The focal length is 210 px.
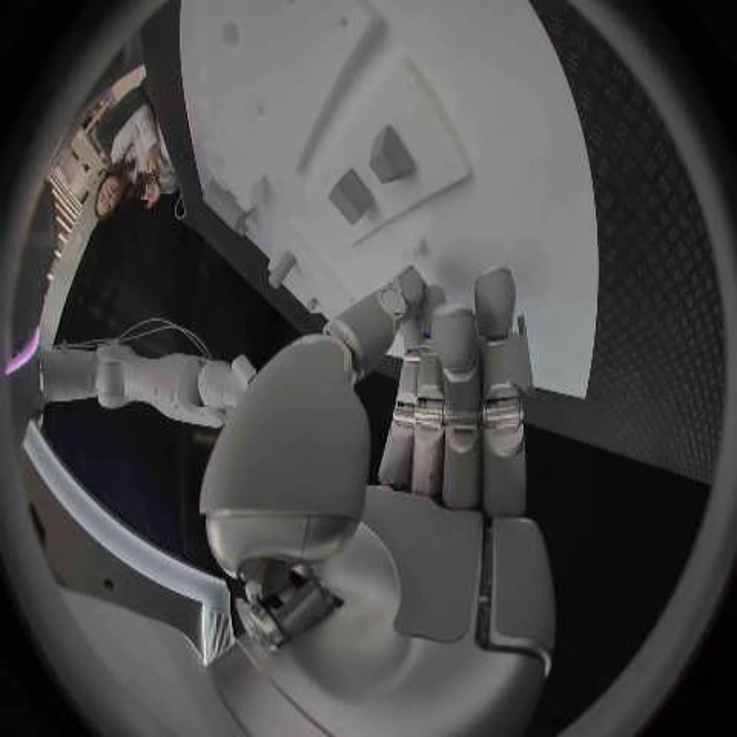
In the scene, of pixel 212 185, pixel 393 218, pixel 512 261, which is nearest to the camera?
pixel 512 261

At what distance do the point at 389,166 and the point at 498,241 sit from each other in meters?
0.068

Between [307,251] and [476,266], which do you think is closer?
[476,266]

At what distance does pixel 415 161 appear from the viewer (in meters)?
0.079

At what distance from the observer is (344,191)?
0.327 ft

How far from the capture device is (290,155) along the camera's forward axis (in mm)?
112

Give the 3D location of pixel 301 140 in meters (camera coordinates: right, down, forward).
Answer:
(-0.045, -0.116, 0.098)

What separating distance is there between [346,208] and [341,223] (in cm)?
5.0

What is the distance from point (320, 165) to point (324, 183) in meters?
0.012

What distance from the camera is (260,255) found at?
1.093 ft

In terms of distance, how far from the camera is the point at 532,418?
20.3 centimetres

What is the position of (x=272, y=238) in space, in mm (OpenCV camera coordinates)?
(-135, -139, 243)

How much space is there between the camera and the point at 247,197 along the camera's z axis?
0.154 meters

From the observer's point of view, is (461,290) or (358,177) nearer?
(358,177)

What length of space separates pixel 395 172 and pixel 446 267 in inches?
2.90

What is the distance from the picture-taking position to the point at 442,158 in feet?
0.235

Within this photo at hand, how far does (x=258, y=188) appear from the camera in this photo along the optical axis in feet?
0.500
